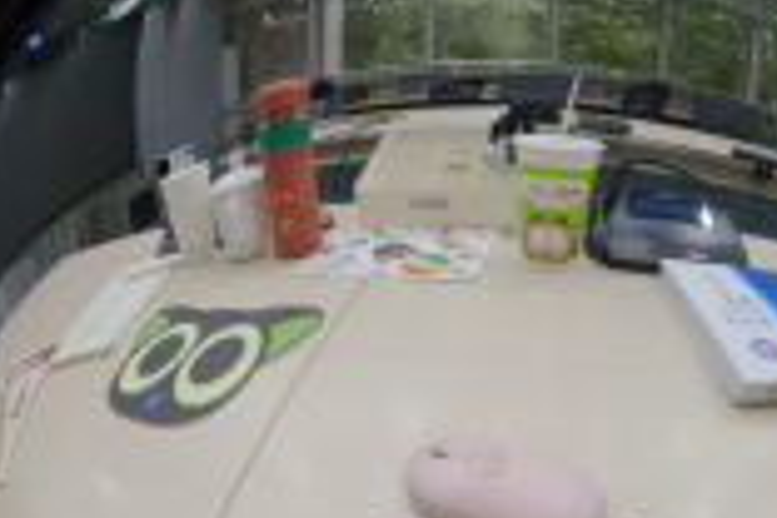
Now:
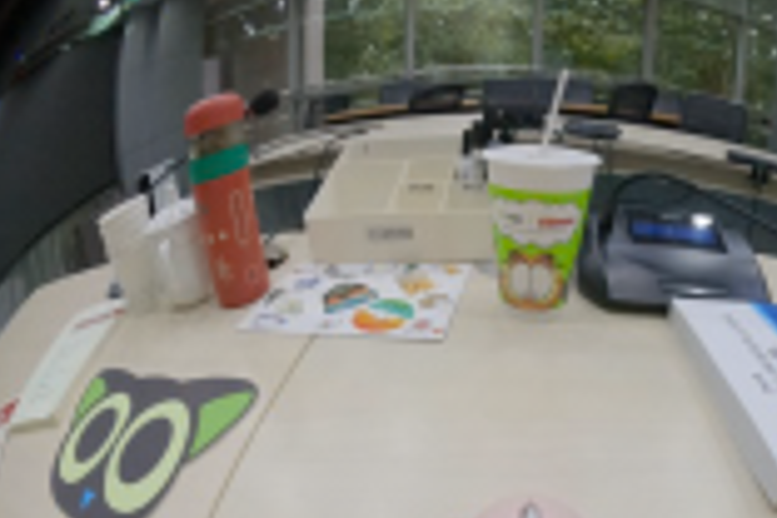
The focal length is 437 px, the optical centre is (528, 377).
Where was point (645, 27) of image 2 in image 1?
[660, 26]
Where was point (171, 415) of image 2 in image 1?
[243, 334]
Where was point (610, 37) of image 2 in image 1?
[626, 34]
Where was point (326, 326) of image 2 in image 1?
[378, 271]
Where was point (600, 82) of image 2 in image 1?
[615, 79]
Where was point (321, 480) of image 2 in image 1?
[383, 370]
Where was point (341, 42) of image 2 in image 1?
[359, 32]
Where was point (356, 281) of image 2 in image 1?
[400, 241]
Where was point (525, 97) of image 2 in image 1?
[541, 92]
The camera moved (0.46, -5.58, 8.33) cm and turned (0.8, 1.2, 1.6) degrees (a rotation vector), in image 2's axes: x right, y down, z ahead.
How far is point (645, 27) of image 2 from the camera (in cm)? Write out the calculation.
Same point in image 1: (660, 26)
Lens distortion: too large to triangulate
Depth: about 353.0 cm
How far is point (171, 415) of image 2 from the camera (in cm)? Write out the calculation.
Same point in image 1: (243, 334)
Lens distortion: too large to triangulate
Depth: about 24.6 cm
